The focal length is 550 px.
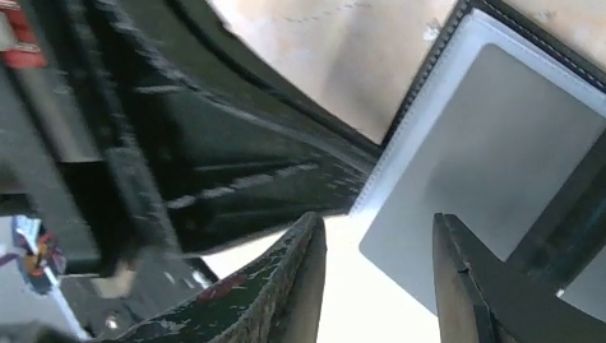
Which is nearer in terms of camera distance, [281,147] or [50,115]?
[50,115]

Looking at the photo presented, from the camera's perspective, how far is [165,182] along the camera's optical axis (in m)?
0.18

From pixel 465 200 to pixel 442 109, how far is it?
0.03 m

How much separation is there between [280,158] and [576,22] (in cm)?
10.2

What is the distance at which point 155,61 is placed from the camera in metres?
0.15

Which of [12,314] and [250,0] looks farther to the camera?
[12,314]

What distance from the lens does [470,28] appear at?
0.575 ft

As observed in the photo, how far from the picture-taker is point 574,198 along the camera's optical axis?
154 millimetres

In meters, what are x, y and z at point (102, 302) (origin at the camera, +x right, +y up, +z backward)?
(-0.125, -0.084, -0.382)

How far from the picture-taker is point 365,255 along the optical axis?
0.22 m

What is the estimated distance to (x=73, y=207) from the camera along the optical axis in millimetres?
163

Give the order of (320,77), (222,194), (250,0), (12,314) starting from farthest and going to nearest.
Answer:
(12,314) > (250,0) > (320,77) > (222,194)

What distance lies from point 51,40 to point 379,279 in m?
0.14

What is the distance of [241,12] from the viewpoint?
0.27 m

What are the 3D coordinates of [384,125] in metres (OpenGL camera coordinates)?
(0.032, 0.018, -0.213)

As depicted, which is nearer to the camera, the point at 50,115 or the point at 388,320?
the point at 50,115

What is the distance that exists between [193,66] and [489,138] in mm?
93

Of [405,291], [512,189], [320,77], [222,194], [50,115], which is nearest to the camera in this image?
[50,115]

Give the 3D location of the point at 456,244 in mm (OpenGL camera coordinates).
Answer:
(32, -15, -112)

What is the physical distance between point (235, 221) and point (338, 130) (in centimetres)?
4.8

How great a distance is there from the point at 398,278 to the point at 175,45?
4.67 inches

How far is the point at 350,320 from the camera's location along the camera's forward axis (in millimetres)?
234

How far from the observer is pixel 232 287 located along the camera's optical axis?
0.10 metres
